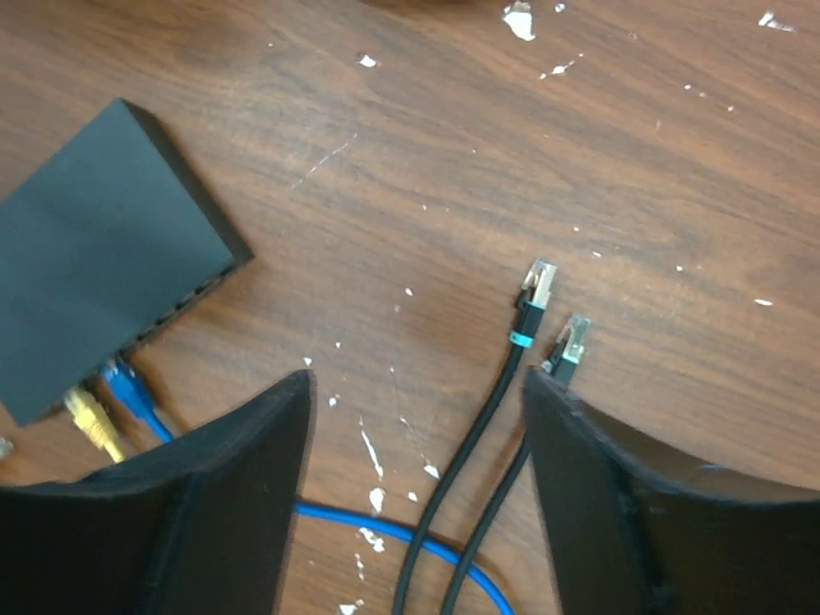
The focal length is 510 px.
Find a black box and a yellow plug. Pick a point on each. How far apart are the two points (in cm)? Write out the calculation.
Black box: pixel (115, 237), depth ≈ 25.5 cm
Yellow plug: pixel (90, 415), depth ≈ 27.6 cm
Difference in the image plane ≈ 9.9 cm
Depth difference = 27.6 − 25.5 = 2.1 cm
Distance = √(difference in the image plane² + depth difference²) = √(9.9² + 2.1²) = 10.1 cm
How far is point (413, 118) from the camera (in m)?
0.257
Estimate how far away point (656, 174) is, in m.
0.246
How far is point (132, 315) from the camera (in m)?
0.258
